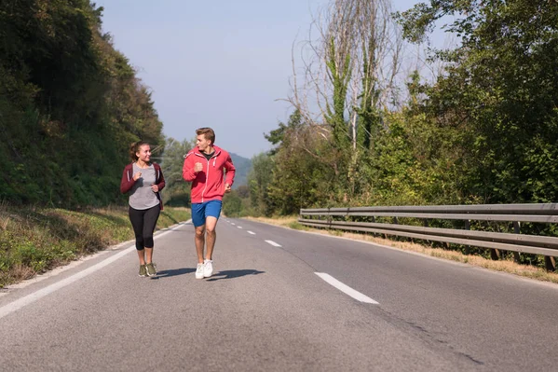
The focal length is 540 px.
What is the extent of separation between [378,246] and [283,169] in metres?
30.2

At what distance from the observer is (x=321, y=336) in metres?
4.10

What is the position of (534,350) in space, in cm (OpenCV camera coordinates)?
(181, 116, 381)

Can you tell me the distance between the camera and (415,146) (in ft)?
84.9

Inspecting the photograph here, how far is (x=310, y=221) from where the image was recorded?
1067 inches

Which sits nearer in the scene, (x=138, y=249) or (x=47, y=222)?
(x=138, y=249)

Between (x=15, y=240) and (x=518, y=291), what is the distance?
7.18 meters

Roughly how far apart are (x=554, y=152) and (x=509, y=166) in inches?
51.4

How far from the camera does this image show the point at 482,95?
529 inches

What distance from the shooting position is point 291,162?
42.3m

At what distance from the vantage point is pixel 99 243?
1143cm

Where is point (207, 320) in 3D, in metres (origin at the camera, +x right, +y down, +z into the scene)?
(-0.62, 1.15, 4.63)

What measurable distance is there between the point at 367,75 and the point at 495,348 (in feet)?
93.1

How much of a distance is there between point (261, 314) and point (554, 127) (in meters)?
8.48

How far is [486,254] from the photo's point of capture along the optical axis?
36.2ft

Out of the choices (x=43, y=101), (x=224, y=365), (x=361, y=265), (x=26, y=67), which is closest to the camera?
(x=224, y=365)

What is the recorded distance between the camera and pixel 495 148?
12.3m

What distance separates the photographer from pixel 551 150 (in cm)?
1073

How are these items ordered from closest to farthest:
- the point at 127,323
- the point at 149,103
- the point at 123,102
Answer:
the point at 127,323 → the point at 123,102 → the point at 149,103

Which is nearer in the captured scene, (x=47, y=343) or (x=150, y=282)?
(x=47, y=343)

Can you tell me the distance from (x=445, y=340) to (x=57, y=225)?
866 cm

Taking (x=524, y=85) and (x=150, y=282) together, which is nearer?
(x=150, y=282)

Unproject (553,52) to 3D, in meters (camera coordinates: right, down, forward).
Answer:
(5.48, -2.66, 10.73)
